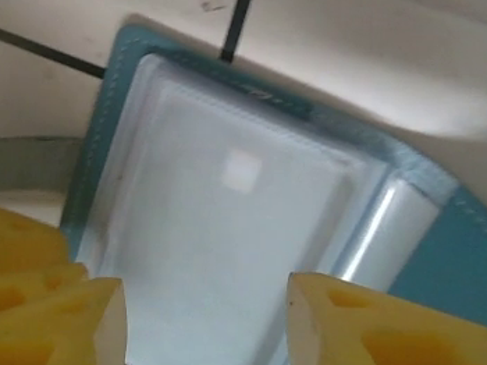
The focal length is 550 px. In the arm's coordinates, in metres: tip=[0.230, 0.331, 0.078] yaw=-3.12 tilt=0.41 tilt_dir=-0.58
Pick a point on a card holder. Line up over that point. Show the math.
Card holder: pixel (472, 279)
Going straight down, the gripper lands at: (281, 172)
Offset right in the picture: about 0.050 m
Offset up in the picture: about -0.023 m
Picture right, in the arm's axes = (cos(yaw), sin(yaw)) = (cos(-3.12), sin(-3.12)) = (-1.000, -0.022)
Picture up, in the arm's axes = (-sin(yaw), cos(yaw)) = (0.022, -1.000)
Move = offset right * picture right + offset up * picture up = 0.050 * (-1.000, -0.022) + (-0.023) * (0.022, -1.000) = (-0.051, 0.022) m
New position = tip + move = (0.230, 0.331) + (-0.051, 0.022) = (0.179, 0.353) m
Distance to move = sqrt((-0.051)^2 + 0.022^2) = 0.056 m
Lined up to begin with (within 0.02 m)? 0.056 >= 0.02, so no
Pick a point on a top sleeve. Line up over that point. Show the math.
Top sleeve: pixel (221, 237)
Going straight down, the gripper lands at: (281, 172)
Offset right in the picture: about -0.018 m
Offset up in the picture: about -0.024 m
Picture right, in the arm's axes = (cos(yaw), sin(yaw)) = (cos(-3.12), sin(-3.12)) = (-1.000, -0.022)
Picture up, in the arm's axes = (-sin(yaw), cos(yaw)) = (0.022, -1.000)
Move = offset right * picture right + offset up * picture up = -0.018 * (-1.000, -0.022) + (-0.024) * (0.022, -1.000) = (0.017, 0.024) m
New position = tip + move = (0.230, 0.331) + (0.017, 0.024) = (0.247, 0.355) m
Distance to move = sqrt(0.017^2 + 0.024^2) = 0.029 m
Lined up to begin with (within 0.02 m)? 0.029 >= 0.02, so no
